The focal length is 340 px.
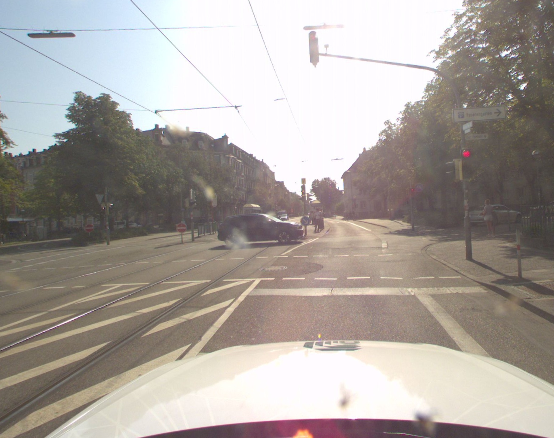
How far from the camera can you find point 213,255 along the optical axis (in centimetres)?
1393

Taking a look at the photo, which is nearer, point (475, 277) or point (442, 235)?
point (475, 277)

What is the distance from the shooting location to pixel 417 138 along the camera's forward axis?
2501cm

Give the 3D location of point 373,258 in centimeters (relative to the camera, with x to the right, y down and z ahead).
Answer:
(303, 120, 1032)

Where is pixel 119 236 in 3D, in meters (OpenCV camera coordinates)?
(-13.49, 1.46, 32.72)

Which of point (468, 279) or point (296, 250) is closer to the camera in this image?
point (468, 279)

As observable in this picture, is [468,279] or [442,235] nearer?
[468,279]

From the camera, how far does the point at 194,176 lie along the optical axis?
49553 millimetres

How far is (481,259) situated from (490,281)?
282 cm

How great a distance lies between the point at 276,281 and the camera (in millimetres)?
7654

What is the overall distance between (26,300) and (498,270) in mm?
9942

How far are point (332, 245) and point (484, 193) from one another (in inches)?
2039

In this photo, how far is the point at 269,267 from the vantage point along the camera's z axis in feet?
31.6

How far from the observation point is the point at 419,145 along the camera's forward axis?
85.3 ft

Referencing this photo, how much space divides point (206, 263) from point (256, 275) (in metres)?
3.58

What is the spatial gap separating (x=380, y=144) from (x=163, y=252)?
20.9 metres

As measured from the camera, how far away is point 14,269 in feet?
49.3

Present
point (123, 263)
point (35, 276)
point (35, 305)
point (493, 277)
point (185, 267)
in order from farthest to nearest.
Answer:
point (123, 263)
point (35, 276)
point (185, 267)
point (35, 305)
point (493, 277)

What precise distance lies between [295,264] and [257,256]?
2.74 m

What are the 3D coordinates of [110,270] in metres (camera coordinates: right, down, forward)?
(-5.04, 1.57, 11.67)

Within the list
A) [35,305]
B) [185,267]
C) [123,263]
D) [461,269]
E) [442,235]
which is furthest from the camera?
[442,235]

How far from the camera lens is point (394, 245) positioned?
13.9 metres

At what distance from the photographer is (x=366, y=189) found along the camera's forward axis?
229 ft
